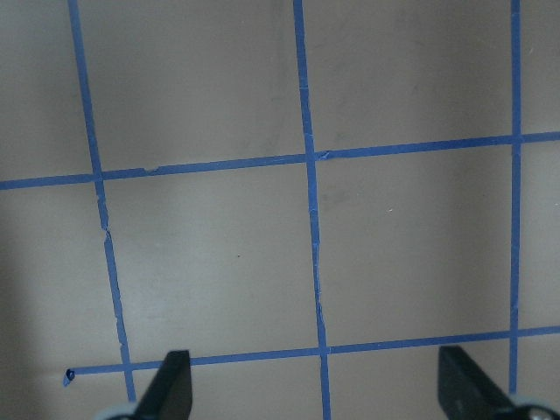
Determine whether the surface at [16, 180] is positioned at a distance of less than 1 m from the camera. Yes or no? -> Yes
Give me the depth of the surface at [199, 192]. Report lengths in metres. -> 0.468
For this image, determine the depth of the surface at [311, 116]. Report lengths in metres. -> 0.454
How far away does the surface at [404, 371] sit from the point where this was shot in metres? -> 0.513
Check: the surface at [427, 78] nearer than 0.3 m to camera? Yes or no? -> No
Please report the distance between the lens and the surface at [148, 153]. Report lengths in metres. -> 0.460
